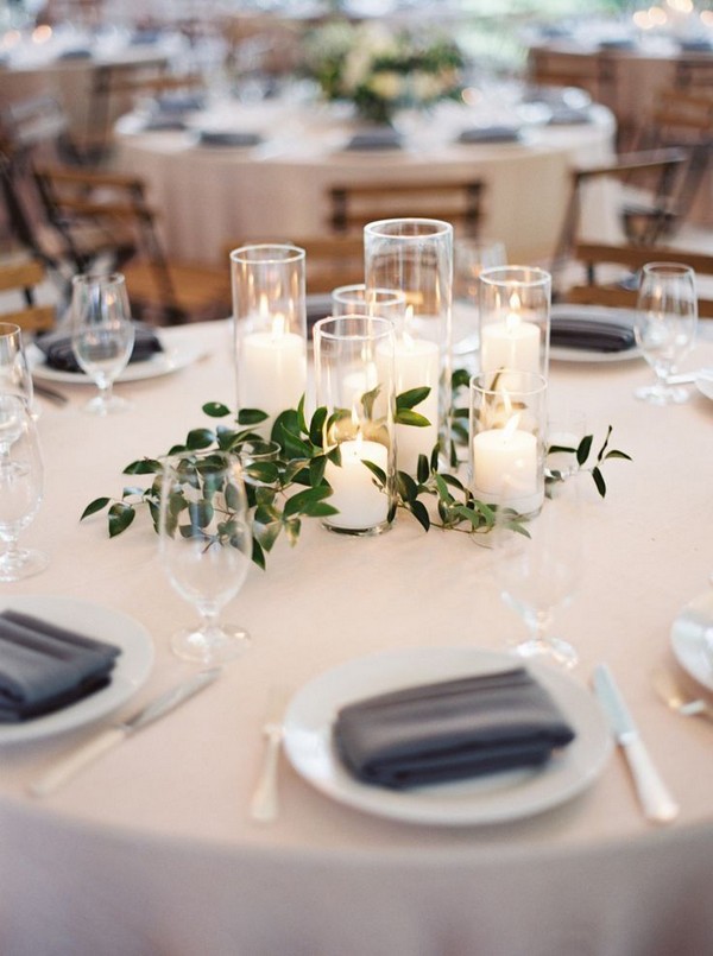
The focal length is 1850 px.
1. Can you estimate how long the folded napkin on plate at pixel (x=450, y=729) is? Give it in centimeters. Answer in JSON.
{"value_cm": 19}
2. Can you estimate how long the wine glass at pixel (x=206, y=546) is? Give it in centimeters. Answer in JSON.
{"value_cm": 19}
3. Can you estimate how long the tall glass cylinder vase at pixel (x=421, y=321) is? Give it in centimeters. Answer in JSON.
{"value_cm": 27}
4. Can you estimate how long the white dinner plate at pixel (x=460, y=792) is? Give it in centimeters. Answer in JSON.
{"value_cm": 27}
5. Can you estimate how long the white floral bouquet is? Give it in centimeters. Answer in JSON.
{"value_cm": 39}
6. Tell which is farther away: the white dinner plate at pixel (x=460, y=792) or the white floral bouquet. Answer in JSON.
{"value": "white floral bouquet"}
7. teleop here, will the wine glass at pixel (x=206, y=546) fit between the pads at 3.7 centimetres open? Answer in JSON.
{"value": false}
